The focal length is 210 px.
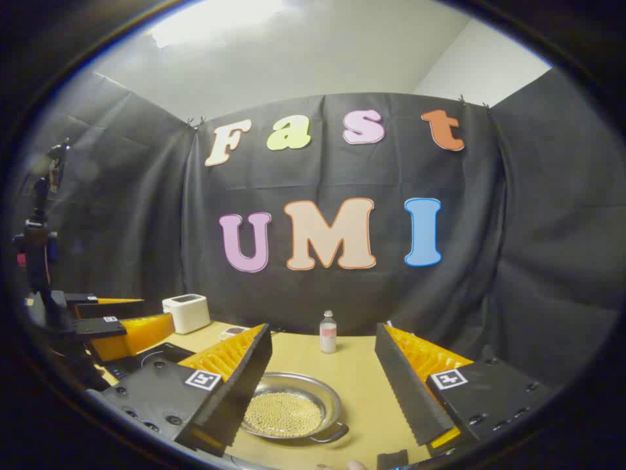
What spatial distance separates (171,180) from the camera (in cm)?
94.4

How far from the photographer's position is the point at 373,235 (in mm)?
815

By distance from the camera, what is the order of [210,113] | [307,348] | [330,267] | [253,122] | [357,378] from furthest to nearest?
[210,113] > [253,122] > [330,267] > [307,348] > [357,378]

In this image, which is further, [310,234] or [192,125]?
[192,125]

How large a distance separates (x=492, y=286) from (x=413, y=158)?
0.758m

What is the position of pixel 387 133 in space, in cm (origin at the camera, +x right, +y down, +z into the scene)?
(33.3, -53.7, 82.1)

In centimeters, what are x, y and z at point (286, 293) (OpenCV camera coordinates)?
(-11.8, 28.9, 88.3)

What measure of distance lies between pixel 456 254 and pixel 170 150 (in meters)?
1.594

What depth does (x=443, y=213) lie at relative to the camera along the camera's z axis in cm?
75.5

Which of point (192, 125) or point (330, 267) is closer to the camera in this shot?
point (330, 267)

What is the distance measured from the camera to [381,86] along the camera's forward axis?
1.009 metres

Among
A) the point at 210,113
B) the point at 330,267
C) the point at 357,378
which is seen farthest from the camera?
the point at 210,113

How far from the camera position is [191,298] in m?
0.809

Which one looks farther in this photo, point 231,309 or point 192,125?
point 192,125

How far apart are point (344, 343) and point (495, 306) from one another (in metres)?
0.708

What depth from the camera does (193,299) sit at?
80.8 centimetres

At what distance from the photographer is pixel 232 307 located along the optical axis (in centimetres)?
94.1

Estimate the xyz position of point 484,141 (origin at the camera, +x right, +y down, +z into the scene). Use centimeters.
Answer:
(84.7, -54.6, 67.8)

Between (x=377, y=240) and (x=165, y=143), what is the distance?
1.287 metres

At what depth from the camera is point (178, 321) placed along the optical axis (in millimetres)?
661

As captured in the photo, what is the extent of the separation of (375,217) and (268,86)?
4.163 feet

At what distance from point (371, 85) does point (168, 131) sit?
1.320 metres

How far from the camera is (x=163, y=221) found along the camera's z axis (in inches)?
34.83
